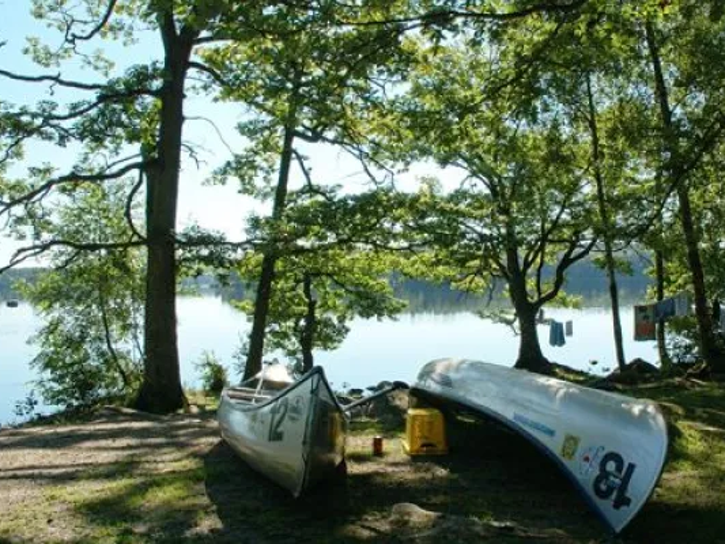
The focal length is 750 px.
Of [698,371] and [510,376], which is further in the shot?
[698,371]

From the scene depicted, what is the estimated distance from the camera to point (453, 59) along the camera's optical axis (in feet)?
67.6

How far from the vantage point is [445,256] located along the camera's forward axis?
18.0m

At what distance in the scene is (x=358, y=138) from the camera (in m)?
15.8

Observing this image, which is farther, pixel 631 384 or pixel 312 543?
pixel 631 384

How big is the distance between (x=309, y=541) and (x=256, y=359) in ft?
41.3

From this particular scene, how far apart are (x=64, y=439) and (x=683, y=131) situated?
29.8 feet

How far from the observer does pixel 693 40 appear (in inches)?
508

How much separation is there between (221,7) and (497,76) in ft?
10.8

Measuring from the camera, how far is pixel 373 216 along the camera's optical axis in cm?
1504

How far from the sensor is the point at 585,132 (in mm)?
19656

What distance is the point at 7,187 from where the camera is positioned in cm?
1404

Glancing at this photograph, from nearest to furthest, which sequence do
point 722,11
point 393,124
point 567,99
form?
point 722,11, point 393,124, point 567,99

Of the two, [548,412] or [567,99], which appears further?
[567,99]

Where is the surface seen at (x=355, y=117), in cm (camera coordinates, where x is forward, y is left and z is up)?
(1467, 13, 304)

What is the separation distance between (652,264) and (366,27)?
18.6 meters

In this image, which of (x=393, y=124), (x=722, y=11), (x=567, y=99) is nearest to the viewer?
(x=722, y=11)

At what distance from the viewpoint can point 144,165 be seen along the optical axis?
45.1 feet

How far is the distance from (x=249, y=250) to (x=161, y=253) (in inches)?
70.5

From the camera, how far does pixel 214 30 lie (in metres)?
7.26

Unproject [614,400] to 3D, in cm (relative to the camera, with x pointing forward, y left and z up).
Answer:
(644, -219, -112)

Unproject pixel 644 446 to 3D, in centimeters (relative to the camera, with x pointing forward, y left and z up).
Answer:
(572, -218, -135)

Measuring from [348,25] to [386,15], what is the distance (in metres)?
0.43
